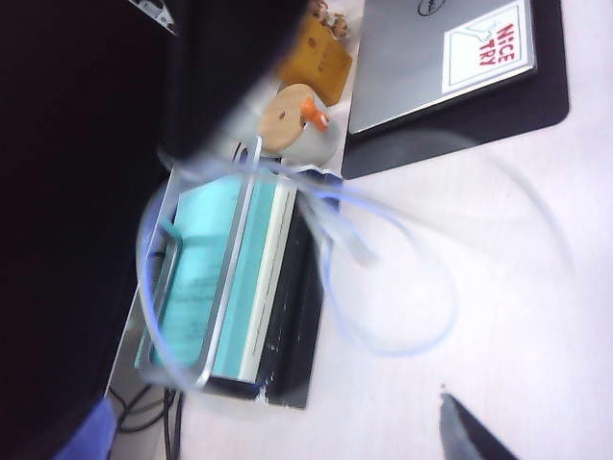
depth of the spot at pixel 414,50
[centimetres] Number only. 54.7
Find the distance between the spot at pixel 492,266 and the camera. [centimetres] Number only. 40.2
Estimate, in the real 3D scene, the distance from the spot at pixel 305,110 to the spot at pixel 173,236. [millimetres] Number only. 240
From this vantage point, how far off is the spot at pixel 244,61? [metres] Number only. 0.149
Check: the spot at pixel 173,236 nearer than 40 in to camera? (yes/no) Yes
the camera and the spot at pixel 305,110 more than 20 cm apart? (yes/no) Yes
